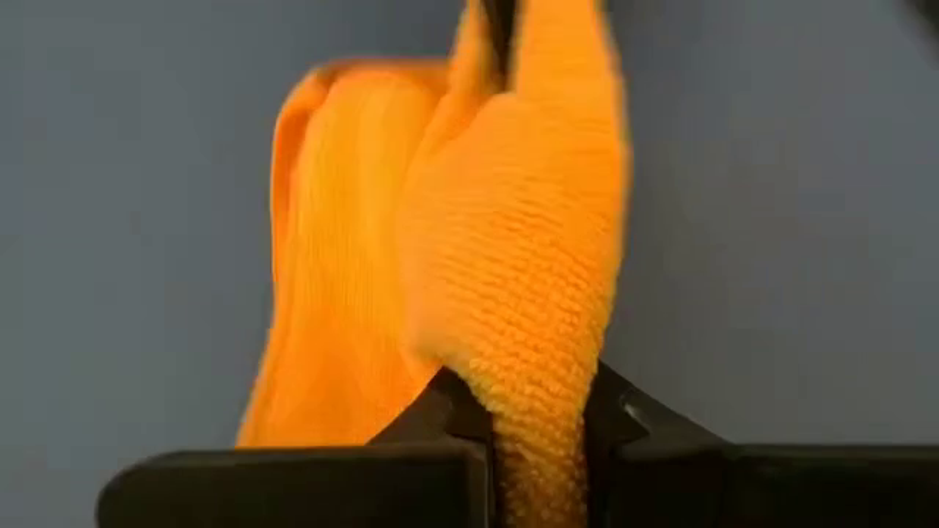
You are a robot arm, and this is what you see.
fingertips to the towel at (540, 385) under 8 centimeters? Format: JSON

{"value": true}

